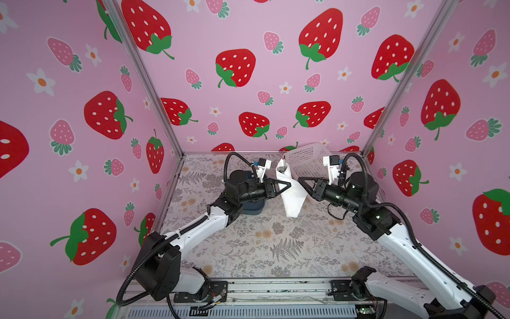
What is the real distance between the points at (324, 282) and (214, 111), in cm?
97.3
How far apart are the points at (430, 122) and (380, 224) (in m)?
0.607
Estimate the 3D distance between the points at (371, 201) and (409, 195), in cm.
55.4
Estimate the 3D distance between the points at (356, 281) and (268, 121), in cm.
84.9
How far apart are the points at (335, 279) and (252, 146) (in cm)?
84.0
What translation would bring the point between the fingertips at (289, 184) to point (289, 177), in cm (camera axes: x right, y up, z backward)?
0.0, 2.7, 0.5
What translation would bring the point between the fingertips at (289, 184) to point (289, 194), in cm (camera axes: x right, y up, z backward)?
-0.3, -3.5, 1.0
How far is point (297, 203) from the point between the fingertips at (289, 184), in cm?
7.1
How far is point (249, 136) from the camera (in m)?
1.185
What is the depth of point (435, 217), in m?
0.762
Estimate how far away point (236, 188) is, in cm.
58.4
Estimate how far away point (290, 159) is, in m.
1.128
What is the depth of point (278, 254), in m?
0.851
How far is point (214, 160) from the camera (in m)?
1.212
